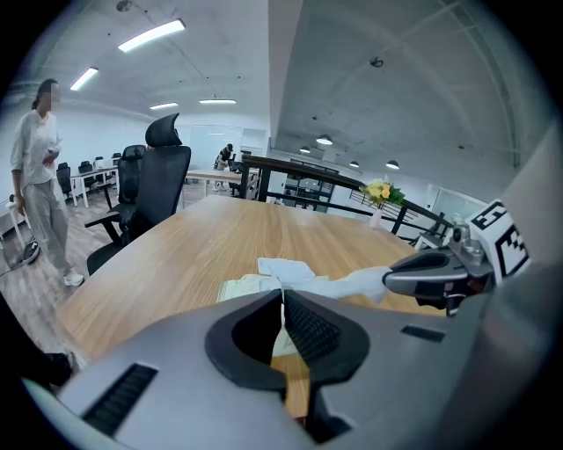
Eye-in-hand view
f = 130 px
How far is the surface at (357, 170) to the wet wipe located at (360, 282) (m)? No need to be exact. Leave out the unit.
7.9
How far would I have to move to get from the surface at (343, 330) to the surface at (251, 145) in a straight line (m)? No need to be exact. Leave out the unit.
5.7
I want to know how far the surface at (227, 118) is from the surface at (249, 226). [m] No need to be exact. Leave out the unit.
5.5
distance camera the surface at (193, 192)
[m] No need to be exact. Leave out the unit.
3.7
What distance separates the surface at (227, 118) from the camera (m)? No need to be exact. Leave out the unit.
3.9
